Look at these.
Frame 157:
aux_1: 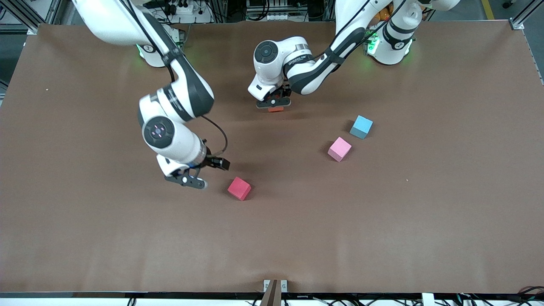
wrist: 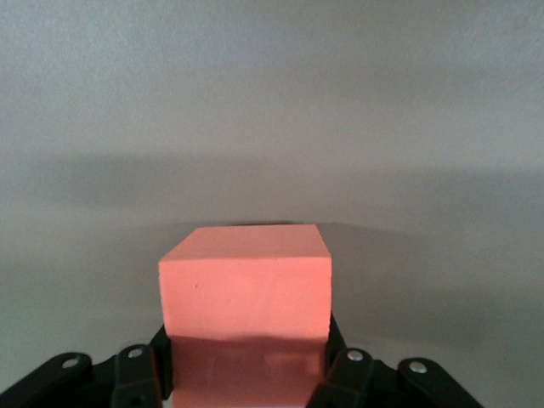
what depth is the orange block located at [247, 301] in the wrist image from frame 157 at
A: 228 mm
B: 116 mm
B
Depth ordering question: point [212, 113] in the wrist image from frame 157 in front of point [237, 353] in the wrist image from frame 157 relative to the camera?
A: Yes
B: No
B
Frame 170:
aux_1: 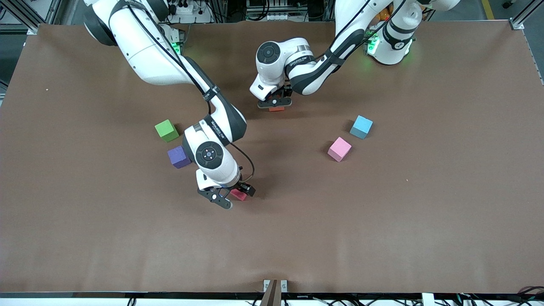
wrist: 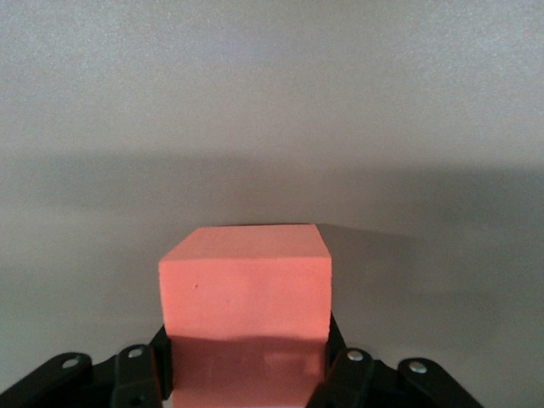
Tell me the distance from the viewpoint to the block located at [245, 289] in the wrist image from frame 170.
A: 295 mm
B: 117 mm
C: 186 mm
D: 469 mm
B
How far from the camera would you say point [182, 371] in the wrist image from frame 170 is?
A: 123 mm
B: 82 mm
A
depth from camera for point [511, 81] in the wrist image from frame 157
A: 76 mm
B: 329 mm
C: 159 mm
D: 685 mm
C
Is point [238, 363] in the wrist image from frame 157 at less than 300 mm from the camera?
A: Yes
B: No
A
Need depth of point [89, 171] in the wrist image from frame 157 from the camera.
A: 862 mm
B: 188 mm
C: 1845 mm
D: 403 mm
B
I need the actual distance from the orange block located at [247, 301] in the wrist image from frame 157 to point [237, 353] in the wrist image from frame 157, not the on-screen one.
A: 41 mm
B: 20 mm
B
